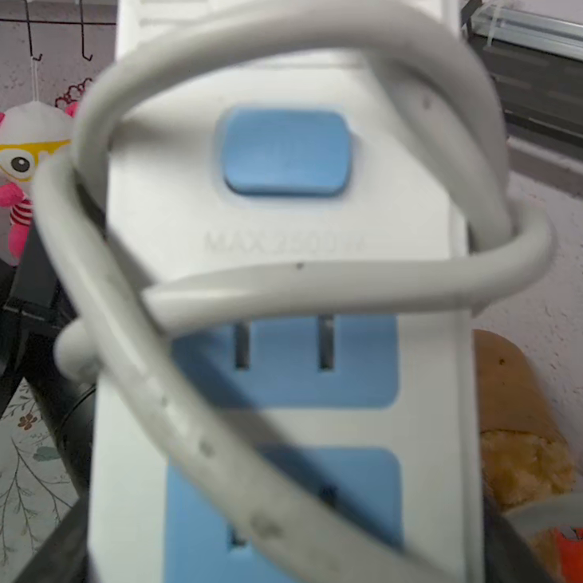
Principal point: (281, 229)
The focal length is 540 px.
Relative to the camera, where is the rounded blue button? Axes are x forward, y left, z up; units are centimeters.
(8.1, 0.0, 0.9)
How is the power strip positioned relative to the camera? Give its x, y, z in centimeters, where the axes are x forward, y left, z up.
(8.0, -0.1, -0.4)
